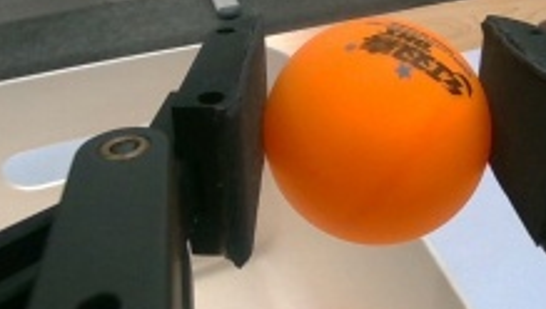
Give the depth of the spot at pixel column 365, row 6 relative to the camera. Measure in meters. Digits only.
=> 1.699
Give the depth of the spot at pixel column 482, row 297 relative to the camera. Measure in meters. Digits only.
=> 0.316
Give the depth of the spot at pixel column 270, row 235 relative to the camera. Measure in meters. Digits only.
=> 0.325
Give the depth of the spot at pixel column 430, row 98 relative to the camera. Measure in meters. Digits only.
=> 0.094
